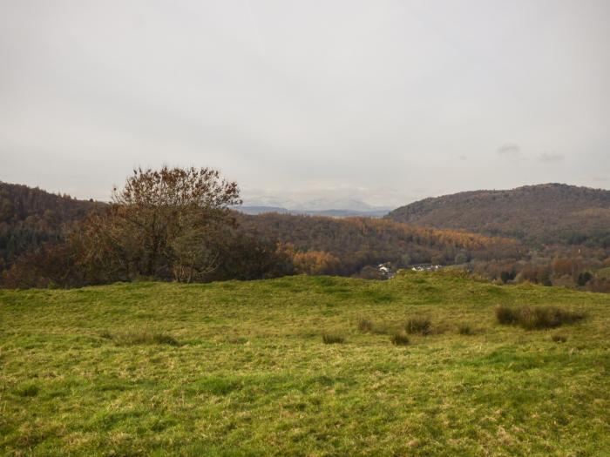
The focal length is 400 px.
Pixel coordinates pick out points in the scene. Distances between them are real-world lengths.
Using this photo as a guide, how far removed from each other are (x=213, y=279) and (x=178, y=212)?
948 cm

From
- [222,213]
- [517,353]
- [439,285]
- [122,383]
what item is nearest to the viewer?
[122,383]

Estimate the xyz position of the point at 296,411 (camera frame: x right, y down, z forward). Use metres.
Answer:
(-0.15, 3.35, 7.42)

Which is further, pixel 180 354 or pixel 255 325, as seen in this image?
pixel 255 325

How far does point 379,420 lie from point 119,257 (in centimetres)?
3055

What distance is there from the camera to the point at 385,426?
6758 mm

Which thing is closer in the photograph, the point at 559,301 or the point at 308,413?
the point at 308,413

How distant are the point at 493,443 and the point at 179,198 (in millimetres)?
28370

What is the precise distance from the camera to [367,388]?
28.1 ft

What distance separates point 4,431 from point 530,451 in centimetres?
835

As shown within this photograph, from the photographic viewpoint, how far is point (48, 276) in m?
37.8

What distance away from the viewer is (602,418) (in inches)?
284

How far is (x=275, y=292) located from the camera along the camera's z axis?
2331 cm

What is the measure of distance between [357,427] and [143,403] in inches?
162

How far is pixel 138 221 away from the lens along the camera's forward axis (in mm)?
31188

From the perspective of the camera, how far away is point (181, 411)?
7414 mm

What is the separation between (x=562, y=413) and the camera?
7336 millimetres

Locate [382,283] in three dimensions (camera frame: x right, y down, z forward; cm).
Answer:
(505, 356, 2623)

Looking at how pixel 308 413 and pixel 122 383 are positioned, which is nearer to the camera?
pixel 308 413

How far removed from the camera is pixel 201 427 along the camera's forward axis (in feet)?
22.0

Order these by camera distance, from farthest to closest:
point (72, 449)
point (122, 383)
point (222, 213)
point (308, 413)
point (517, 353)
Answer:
point (222, 213)
point (517, 353)
point (122, 383)
point (308, 413)
point (72, 449)

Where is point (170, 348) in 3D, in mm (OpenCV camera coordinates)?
(-4002, 3575, 12039)

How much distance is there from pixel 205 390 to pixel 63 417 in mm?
2551
